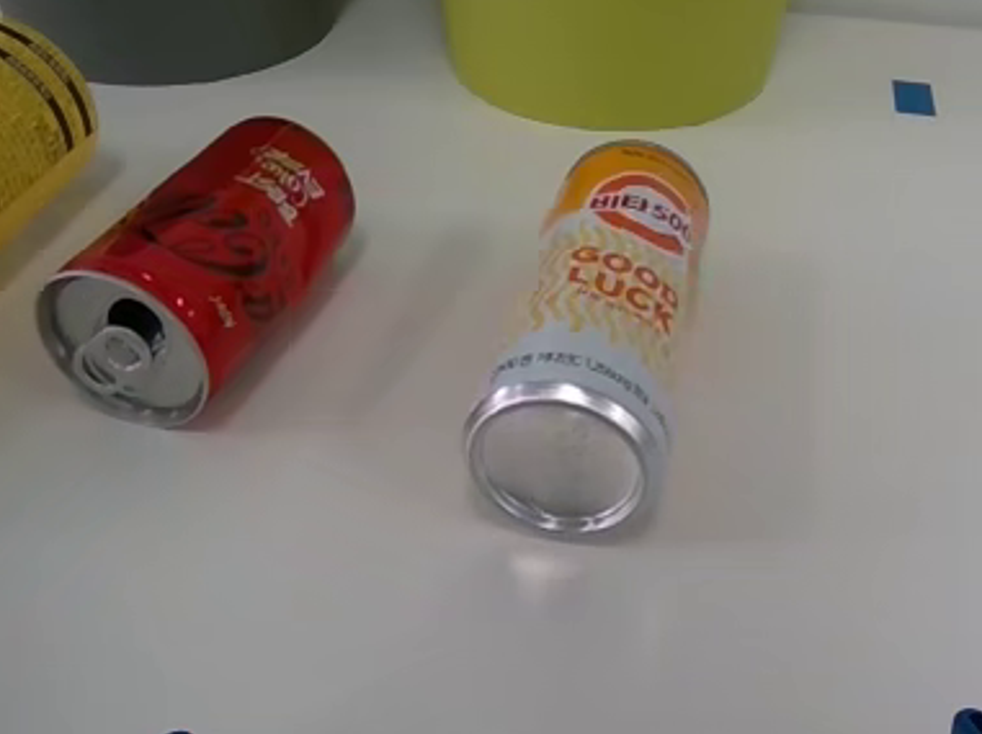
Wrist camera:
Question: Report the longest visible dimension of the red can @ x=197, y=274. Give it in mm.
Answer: 111 mm

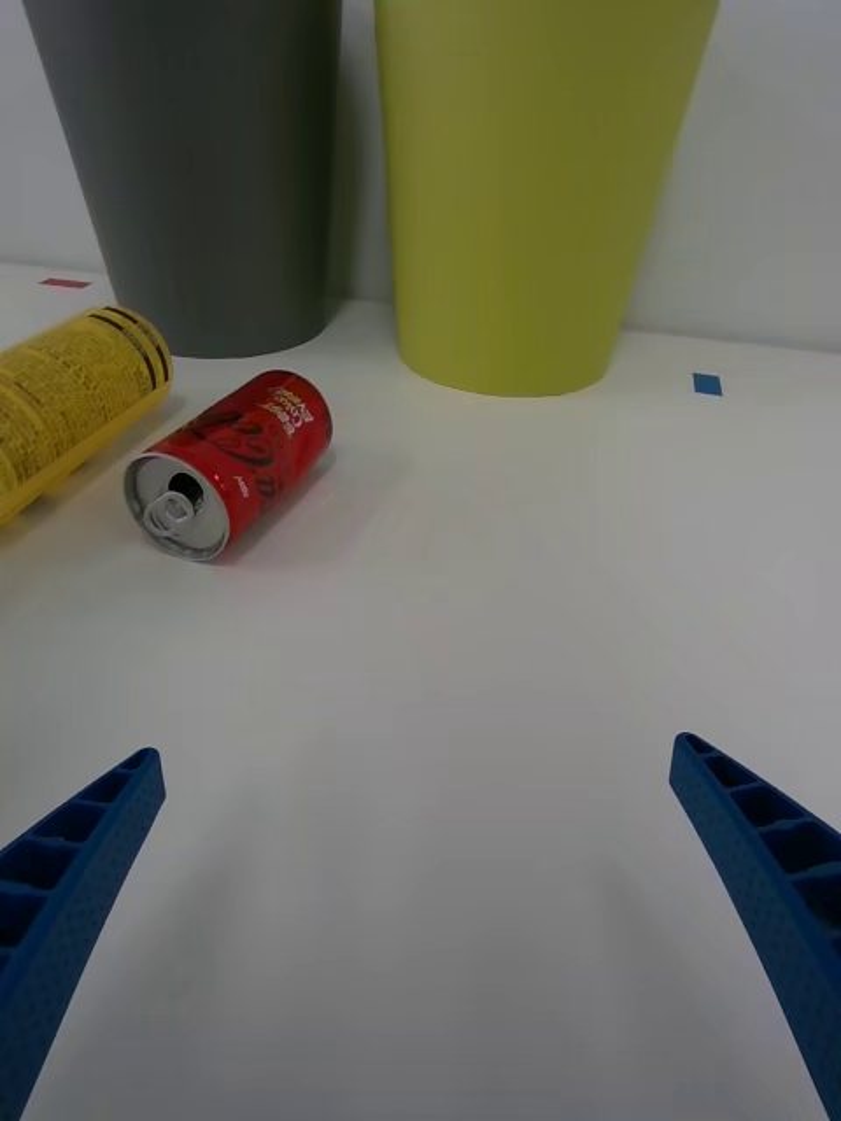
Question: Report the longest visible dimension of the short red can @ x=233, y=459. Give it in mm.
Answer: 110 mm

